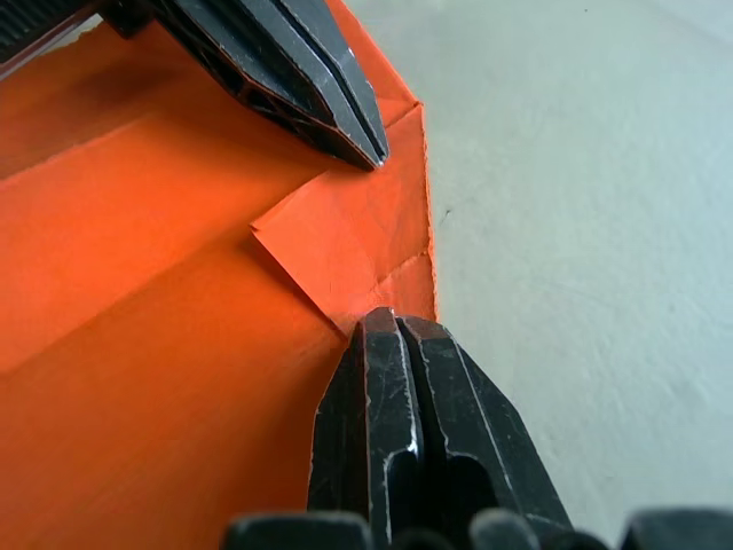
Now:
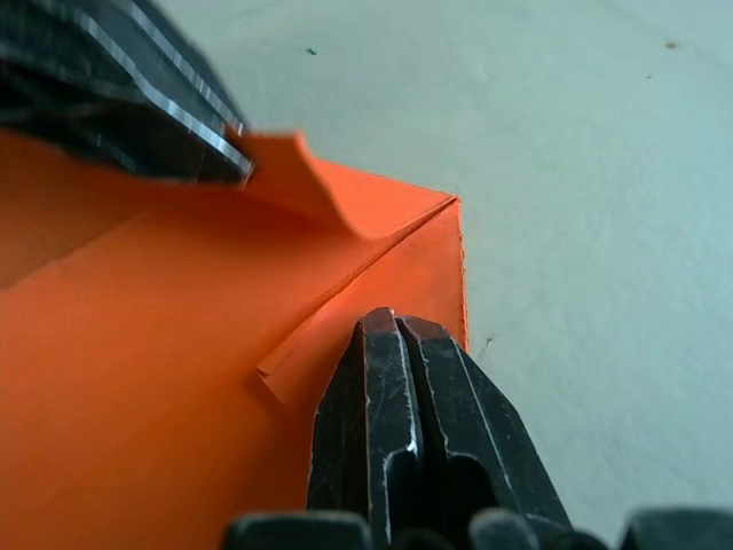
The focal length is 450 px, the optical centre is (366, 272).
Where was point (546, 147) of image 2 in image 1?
[497, 64]
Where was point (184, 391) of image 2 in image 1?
[182, 247]
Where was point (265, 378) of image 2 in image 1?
[258, 235]
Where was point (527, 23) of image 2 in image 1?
out of view
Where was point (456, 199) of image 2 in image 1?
[419, 103]
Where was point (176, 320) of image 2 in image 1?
[172, 191]
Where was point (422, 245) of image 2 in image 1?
[389, 137]
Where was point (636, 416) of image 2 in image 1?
[571, 265]
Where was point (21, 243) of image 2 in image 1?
[20, 131]
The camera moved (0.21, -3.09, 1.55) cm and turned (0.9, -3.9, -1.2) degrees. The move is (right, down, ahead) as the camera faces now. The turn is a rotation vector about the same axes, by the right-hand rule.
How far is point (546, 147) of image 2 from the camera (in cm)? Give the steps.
In image 1: (497, 64)
Lens distortion: small
With the camera's turn undone = (497, 64) rotated by (-0.9, 3.9, 1.2) degrees = (534, 71)
Parallax in y = 71 - 147 = -76 px
Pixels from centre = 71 - 272 = -201 px
Depth = (focal length * move down - pixels from centre * move ahead) / parallax = (450 * (-3.09) - (-201) * 1.55) / (-76) = (-1390.5 - (-311.55)) / (-76) = -1078.95 / (-76) = 14.2 cm
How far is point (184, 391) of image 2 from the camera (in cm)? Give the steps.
In image 1: (182, 247)
Lens distortion: small
With the camera's turn undone = (182, 247) rotated by (-0.9, 3.9, 1.2) degrees = (217, 251)
Parallax in y = 251 - 391 = -140 px
Pixels from centre = 251 - 272 = -21 px
Depth = (focal length * move down - pixels from centre * move ahead) / parallax = (450 * (-3.09) - (-21) * 1.55) / (-140) = (-1390.5 - (-32.55)) / (-140) = -1357.95 / (-140) = 9.7 cm
